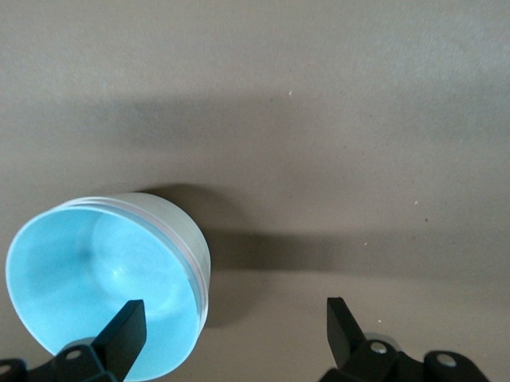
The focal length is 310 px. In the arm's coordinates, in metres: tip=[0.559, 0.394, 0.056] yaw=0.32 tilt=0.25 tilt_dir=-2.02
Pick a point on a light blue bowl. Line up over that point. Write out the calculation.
Light blue bowl: at (91, 255)
Going straight down, the gripper lands at: (255, 253)
Error right in the picture ≈ -0.117 m
Error up in the picture ≈ -0.003 m
Picture right, in the arm's axes = (cos(yaw), sin(yaw)) = (cos(0.32), sin(0.32)) = (0.949, 0.315)
Picture up, in the arm's axes = (-sin(yaw), cos(yaw)) = (-0.315, 0.949)
Move = error right * picture right + error up * picture up = -0.117 * (0.949, 0.315) + (-0.003) * (-0.315, 0.949) = (-0.110, -0.040) m
Target = tip + move = (0.559, 0.394) + (-0.110, -0.040) = (0.449, 0.354) m
Length of the move = sqrt((-0.110)^2 + (-0.040)^2) = 0.117 m
Lined up to begin with (within 0.02 m)? 0.117 >= 0.02, so no
